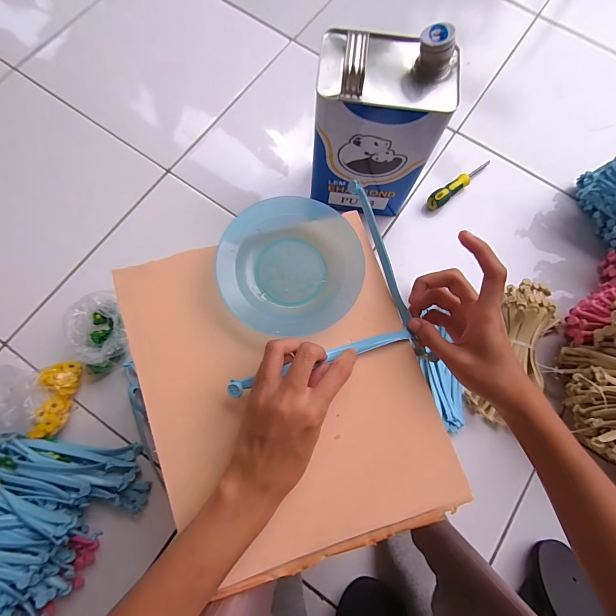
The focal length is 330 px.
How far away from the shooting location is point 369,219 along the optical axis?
329mm

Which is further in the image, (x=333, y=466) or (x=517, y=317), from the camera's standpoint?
(x=517, y=317)

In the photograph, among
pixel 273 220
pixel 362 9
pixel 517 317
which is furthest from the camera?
pixel 362 9

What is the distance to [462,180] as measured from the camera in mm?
606

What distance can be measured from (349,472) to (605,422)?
40.2 cm

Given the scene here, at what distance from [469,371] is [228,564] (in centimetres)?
23.1

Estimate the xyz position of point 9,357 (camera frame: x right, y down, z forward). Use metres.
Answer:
(-0.470, 0.077, 0.522)

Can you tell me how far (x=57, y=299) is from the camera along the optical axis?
21.37 inches

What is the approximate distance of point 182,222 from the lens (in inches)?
23.52

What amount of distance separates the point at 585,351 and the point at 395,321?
1.188 ft

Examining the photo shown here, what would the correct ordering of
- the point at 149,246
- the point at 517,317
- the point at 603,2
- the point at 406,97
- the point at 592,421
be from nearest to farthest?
the point at 406,97, the point at 592,421, the point at 517,317, the point at 149,246, the point at 603,2

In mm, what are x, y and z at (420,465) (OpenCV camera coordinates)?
(95, 134, 281)

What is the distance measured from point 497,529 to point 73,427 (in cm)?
64.5

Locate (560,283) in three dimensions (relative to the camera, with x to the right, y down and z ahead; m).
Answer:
(0.517, -0.050, 0.680)

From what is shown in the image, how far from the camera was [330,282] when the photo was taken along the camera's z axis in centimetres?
31.2

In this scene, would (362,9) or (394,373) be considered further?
(362,9)

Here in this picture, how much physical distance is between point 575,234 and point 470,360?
57.0 cm

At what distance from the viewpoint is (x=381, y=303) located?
0.314 meters

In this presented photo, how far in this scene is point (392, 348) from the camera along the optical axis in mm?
308

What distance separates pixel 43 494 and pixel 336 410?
0.426 metres

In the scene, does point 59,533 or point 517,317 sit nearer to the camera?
point 59,533

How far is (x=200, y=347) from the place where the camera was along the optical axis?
0.993 feet

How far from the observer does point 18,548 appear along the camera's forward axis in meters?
0.402
